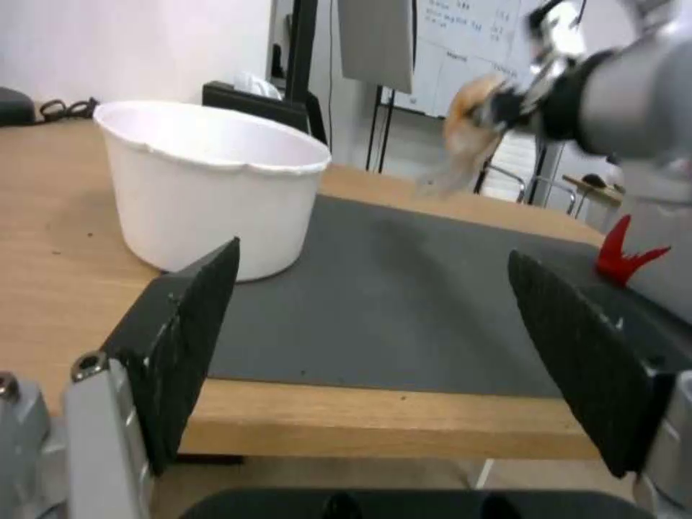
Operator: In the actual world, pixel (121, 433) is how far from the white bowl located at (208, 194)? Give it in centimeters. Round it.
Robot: 24
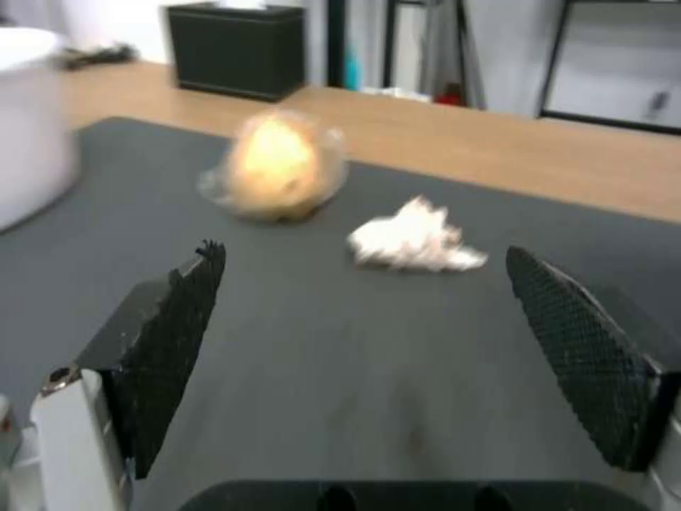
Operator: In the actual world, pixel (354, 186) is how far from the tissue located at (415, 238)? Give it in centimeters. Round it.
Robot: 11
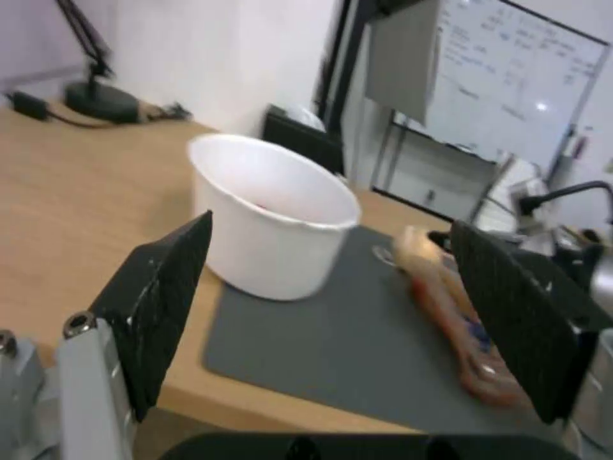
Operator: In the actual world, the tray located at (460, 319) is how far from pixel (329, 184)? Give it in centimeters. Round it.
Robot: 24
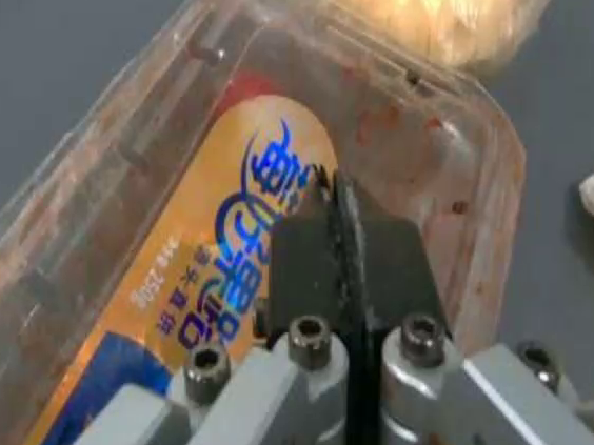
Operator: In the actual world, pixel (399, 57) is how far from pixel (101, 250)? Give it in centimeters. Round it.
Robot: 10
